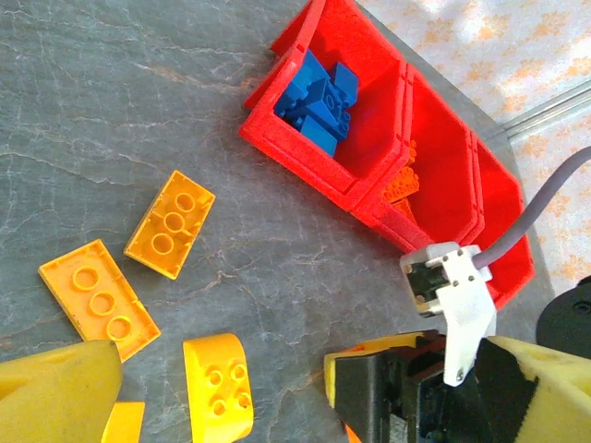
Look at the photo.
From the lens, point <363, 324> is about 12.8 in away.
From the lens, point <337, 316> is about 12.2 in away.
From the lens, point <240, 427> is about 8.2 in away.
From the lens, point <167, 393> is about 8.2 in away.
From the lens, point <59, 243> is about 7.8 in away.
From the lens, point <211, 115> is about 11.6 in away.
